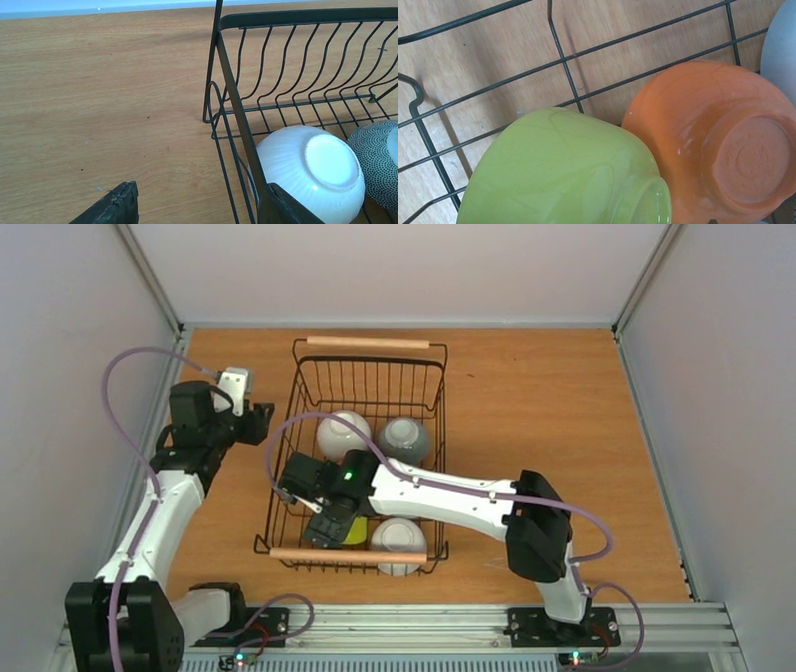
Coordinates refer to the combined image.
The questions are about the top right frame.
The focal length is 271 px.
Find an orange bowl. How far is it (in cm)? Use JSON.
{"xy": [714, 146], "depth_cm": 13.6}
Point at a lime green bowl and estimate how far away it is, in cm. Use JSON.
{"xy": [557, 218], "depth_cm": 8.1}
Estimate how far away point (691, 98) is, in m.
0.15
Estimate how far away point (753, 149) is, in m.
0.14
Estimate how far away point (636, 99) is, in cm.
17.8
